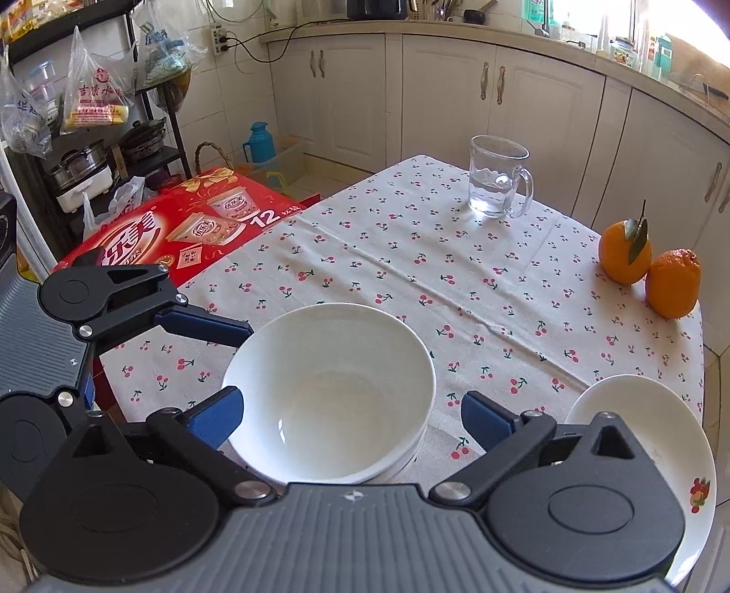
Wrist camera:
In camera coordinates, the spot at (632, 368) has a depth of 256 millimeters.
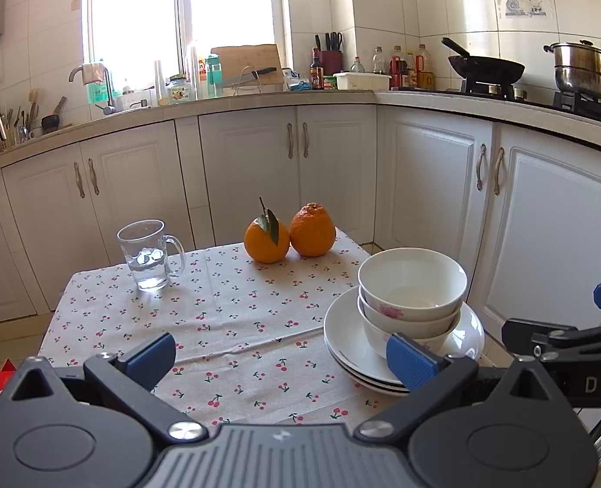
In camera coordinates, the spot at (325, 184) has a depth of 1375 millimeters.
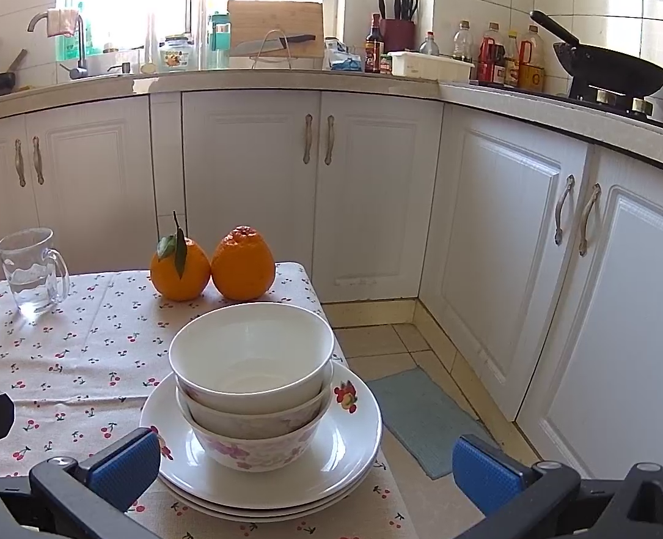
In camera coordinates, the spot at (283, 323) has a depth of 322 millimeters.
